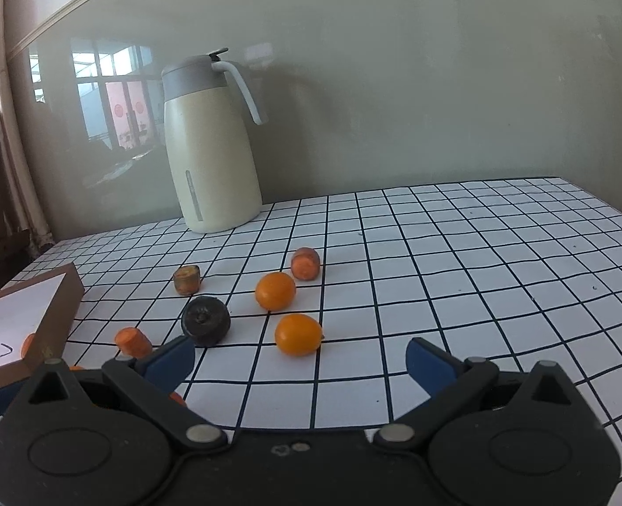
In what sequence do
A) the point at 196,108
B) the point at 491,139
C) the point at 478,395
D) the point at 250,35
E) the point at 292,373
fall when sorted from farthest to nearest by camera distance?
the point at 491,139 > the point at 250,35 > the point at 196,108 > the point at 292,373 > the point at 478,395

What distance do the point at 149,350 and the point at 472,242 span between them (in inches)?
13.65

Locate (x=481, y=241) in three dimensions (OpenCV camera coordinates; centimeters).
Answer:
(19.3, -1.4, 33.7)

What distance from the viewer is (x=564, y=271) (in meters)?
0.257

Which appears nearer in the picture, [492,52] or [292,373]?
[292,373]

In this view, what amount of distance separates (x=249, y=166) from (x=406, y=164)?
10.75 inches

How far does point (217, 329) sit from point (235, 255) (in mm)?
168

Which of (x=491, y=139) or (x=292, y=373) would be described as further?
(x=491, y=139)

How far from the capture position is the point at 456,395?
0.068 meters

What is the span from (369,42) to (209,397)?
0.551 meters

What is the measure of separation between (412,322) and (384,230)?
0.582ft

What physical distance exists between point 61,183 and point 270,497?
850mm

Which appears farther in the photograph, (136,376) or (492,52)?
(492,52)

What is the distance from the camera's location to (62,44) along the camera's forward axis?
461 mm

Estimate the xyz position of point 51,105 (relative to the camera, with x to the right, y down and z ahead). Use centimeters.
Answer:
(-59.9, -35.1, 52.5)

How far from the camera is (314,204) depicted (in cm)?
52.7

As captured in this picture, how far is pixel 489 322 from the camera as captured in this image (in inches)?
8.86

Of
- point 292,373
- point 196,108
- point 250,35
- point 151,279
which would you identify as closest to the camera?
point 292,373

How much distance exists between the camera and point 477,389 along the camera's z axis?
2.76 inches

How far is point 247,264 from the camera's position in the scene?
1.239 ft

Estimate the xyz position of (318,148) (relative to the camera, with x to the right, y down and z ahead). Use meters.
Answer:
(0.014, -0.182, 0.554)

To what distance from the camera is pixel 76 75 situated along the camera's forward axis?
1.633 ft

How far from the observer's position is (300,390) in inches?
7.98
